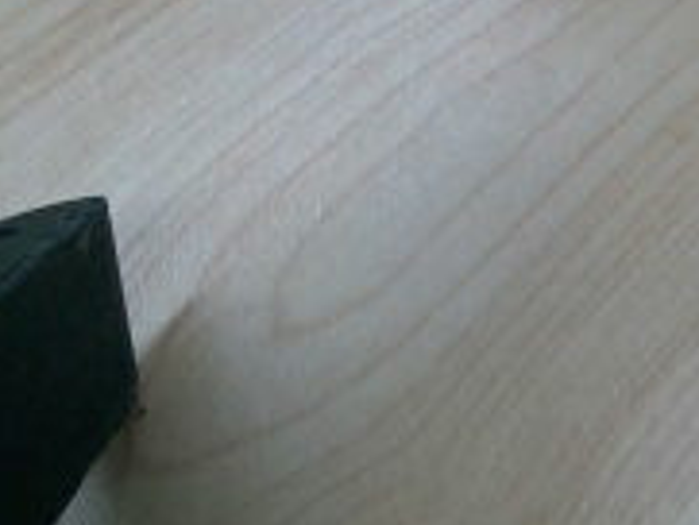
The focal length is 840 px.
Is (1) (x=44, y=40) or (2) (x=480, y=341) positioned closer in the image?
(2) (x=480, y=341)

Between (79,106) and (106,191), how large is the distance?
0.014m

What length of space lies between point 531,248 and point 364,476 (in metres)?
0.033

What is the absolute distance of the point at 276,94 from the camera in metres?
0.112

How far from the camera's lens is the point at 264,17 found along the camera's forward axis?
0.385ft

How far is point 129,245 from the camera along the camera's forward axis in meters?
0.107

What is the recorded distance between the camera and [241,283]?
0.337 feet

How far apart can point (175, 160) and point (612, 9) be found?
2.41 inches

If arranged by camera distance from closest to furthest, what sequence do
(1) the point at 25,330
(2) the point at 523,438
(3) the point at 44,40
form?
(1) the point at 25,330 < (2) the point at 523,438 < (3) the point at 44,40

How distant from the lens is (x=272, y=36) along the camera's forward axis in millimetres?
116

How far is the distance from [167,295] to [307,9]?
4.4cm

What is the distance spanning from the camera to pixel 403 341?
9.7 centimetres

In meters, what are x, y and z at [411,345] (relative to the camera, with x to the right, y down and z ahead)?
(0.007, 0.010, 0.097)

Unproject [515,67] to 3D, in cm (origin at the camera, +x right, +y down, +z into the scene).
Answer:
(2.2, -2.6, 10.9)

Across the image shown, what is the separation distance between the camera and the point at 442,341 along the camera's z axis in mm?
97

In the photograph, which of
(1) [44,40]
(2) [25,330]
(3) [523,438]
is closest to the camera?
(2) [25,330]

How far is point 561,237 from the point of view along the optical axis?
0.099 metres

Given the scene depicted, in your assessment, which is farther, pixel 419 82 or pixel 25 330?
pixel 419 82

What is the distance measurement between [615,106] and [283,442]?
0.192 feet

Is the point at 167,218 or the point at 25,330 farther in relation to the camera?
the point at 167,218

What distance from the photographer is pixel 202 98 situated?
4.47 inches

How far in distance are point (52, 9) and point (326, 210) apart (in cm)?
5.0

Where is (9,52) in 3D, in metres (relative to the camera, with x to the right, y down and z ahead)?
(-0.045, -0.028, 0.120)
